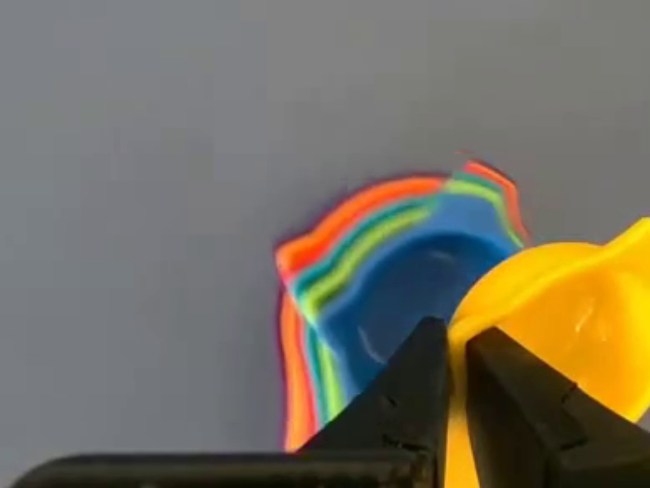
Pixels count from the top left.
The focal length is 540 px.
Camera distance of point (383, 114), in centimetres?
21.1
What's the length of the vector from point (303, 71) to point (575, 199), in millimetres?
128
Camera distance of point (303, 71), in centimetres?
20.5
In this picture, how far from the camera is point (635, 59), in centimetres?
22.1
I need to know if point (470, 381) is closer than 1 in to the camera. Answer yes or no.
no
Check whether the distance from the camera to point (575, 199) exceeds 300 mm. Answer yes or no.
no
